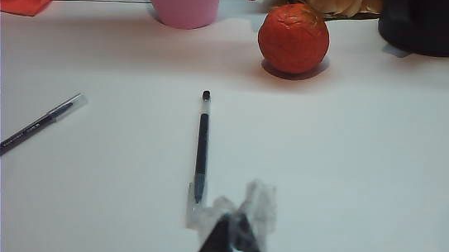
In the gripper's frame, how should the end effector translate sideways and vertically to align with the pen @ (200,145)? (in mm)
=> left by 51 mm / down by 130 mm
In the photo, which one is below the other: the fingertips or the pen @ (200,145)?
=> the fingertips
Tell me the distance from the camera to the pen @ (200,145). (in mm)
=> roughly 310 mm
